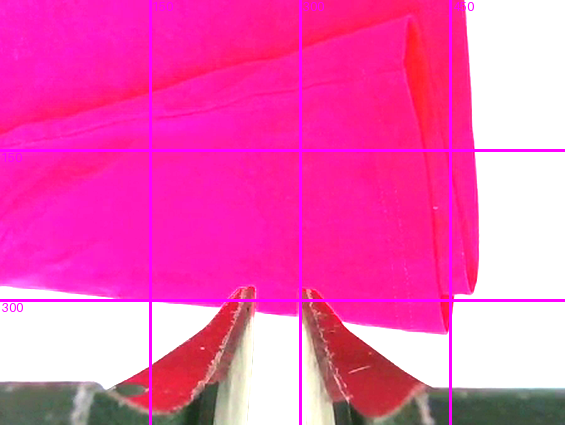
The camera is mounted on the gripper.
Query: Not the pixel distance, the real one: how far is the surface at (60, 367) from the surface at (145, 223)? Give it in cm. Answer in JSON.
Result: {"value_cm": 18.5}
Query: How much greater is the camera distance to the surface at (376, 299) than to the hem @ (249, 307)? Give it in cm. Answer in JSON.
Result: {"value_cm": 11.3}
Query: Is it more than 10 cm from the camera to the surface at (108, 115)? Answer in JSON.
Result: {"value": true}
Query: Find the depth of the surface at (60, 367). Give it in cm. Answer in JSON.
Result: {"value_cm": 38.8}
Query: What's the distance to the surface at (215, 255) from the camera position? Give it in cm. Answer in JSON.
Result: {"value_cm": 27.3}
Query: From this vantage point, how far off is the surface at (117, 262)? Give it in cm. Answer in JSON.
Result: {"value_cm": 30.7}
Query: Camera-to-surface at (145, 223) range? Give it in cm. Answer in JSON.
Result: {"value_cm": 28.7}
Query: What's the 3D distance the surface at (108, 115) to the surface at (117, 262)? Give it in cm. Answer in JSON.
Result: {"value_cm": 9.7}
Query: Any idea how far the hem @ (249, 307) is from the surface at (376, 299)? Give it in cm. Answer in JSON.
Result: {"value_cm": 12.7}
